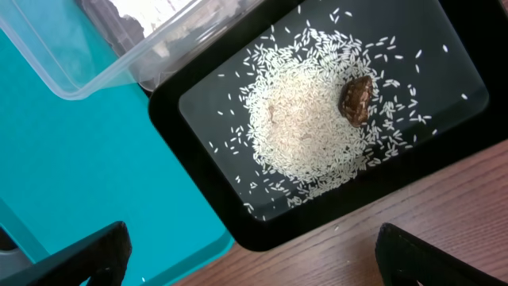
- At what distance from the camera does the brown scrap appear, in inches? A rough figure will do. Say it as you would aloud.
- Nine inches
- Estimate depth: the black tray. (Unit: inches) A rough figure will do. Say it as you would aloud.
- Eight inches
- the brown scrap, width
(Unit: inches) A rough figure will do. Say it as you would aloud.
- One inch
